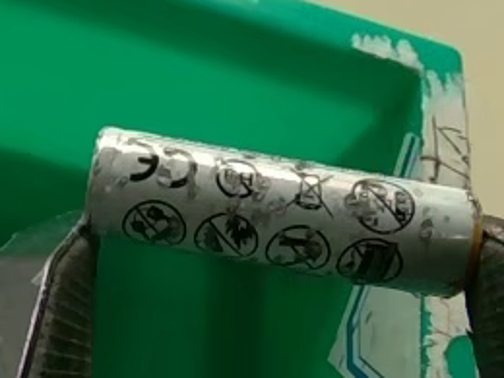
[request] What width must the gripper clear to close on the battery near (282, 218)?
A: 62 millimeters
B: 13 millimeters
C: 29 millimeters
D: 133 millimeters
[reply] B
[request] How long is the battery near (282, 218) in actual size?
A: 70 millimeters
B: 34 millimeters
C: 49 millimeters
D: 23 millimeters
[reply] C
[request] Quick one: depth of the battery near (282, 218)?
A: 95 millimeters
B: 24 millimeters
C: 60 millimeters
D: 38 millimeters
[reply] A
